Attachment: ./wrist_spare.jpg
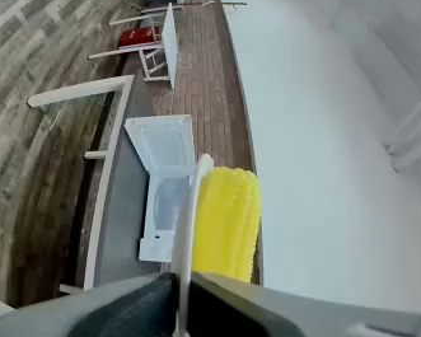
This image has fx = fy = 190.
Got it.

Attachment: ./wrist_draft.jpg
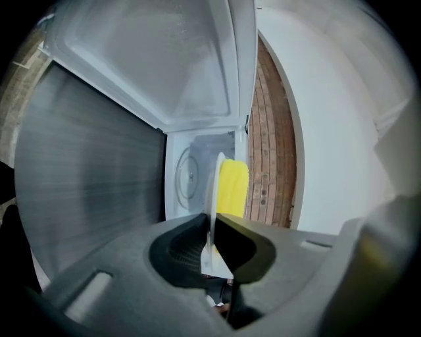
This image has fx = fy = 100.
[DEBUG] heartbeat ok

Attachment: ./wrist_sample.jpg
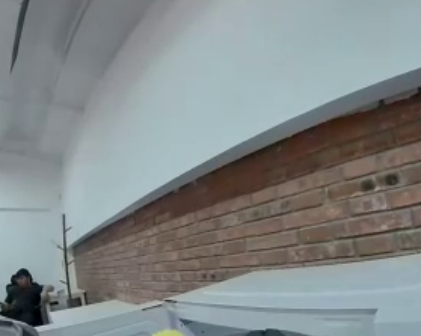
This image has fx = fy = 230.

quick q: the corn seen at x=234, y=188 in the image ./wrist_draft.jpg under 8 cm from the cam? no
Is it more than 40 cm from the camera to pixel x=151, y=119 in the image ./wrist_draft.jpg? no
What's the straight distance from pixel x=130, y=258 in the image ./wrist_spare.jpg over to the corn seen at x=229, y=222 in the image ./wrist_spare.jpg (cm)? about 71 cm
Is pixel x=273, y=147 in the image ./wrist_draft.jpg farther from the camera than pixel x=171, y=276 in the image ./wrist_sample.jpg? no
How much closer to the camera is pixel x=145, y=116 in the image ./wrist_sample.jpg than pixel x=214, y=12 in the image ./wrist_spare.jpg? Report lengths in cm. 129 cm
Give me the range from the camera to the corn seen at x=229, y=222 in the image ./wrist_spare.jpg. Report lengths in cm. about 13 cm
